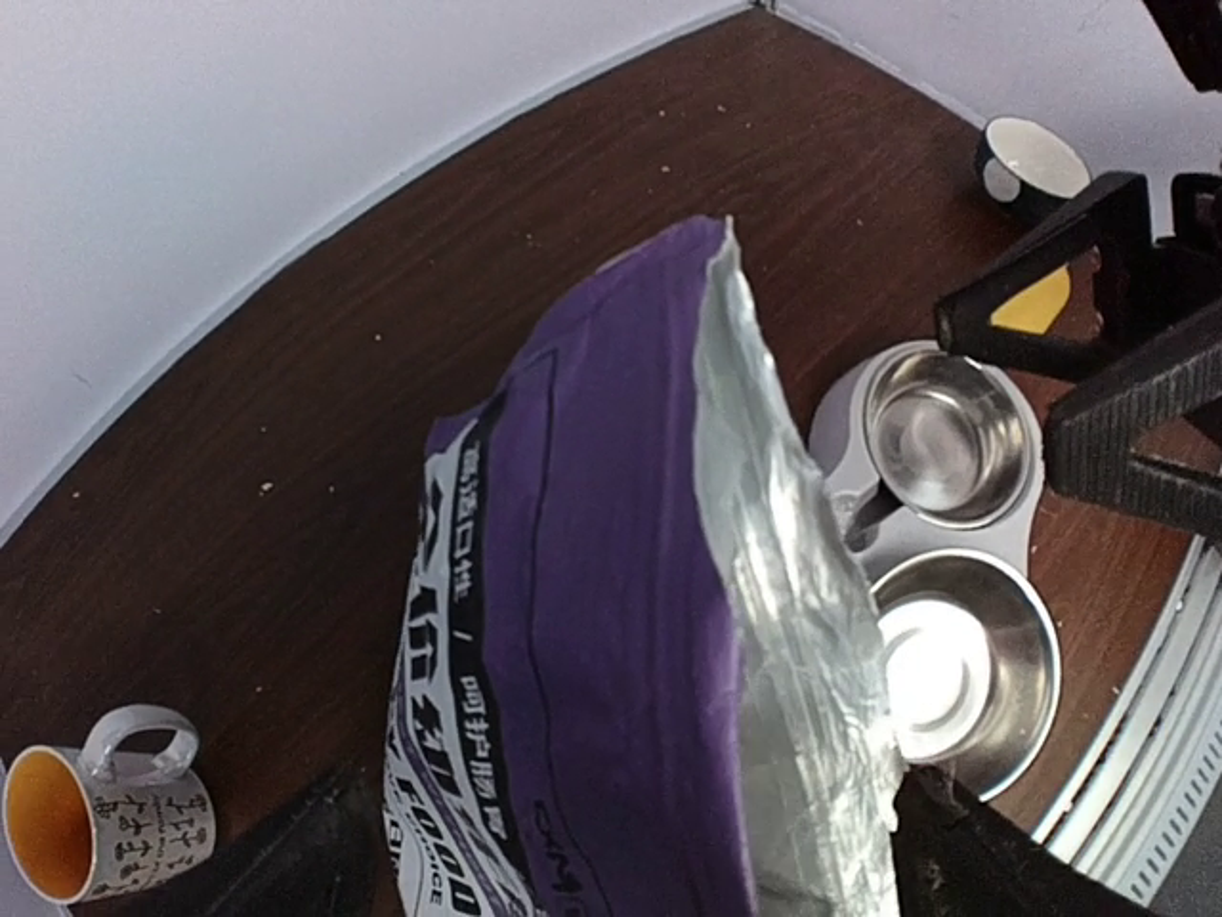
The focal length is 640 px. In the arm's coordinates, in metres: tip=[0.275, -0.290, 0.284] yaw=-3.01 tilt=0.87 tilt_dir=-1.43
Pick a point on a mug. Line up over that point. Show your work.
Mug: at (146, 830)
Where the gripper would land: (641, 777)
Gap right in the picture ~ -0.271 m
Gap up in the picture ~ -0.061 m
Picture right, in the arm's axes = (cos(yaw), sin(yaw)) = (cos(-3.01), sin(-3.01)) = (-0.991, -0.131)
Picture up, in the arm's axes = (-sin(yaw), cos(yaw)) = (0.131, -0.991)
Move = gap right * picture right + gap up * picture up = -0.271 * (-0.991, -0.131) + (-0.061) * (0.131, -0.991) = (0.261, 0.096) m
New position = tip + move = (0.275, -0.290) + (0.261, 0.096) = (0.536, -0.194) m
Length of the move = sqrt(0.261**2 + 0.096**2) = 0.278 m
Lined up already (within 0.02 m)? 0.278 >= 0.02, so no
